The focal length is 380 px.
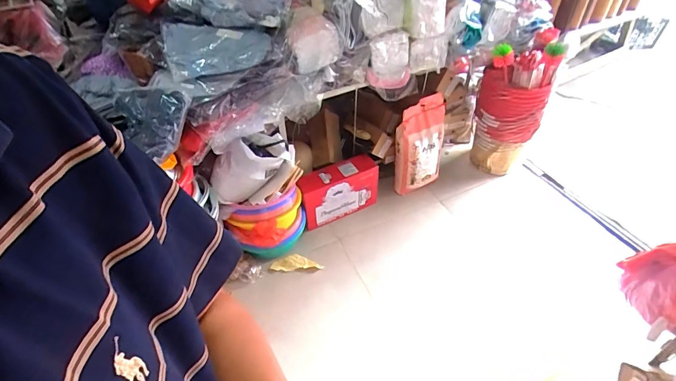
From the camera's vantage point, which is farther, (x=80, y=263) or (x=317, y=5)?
(x=317, y=5)

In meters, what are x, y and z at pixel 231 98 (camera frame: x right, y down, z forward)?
(-0.363, -0.311, 1.287)

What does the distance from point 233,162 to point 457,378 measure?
120.1cm

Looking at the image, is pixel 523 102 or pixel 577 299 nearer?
pixel 577 299

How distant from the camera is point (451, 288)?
1759 millimetres

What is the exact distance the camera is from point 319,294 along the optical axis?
5.592 ft

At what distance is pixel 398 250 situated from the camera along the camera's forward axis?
6.172ft

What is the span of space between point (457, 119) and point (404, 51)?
2.397 feet

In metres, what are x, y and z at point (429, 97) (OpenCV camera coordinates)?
(0.481, -0.488, 1.991)

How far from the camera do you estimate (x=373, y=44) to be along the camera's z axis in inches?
61.77

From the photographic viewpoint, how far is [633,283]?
120.4 centimetres

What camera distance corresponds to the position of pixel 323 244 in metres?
1.849

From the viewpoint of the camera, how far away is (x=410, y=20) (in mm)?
1577

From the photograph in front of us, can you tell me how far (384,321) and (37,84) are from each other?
5.231 feet

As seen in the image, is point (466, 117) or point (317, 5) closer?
point (317, 5)

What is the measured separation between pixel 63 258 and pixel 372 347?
156.9 centimetres

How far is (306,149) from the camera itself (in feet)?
6.660

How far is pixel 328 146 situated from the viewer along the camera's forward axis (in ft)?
6.518

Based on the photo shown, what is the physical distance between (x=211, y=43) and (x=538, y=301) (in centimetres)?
171.4

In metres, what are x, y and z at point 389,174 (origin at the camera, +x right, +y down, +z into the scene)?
(0.301, -0.093, 2.189)

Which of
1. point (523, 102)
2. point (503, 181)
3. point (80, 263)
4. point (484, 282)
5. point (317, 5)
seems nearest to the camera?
point (80, 263)

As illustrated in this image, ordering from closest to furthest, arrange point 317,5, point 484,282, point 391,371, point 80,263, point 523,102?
1. point 80,263
2. point 317,5
3. point 391,371
4. point 484,282
5. point 523,102

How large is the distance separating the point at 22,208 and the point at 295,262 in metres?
1.622
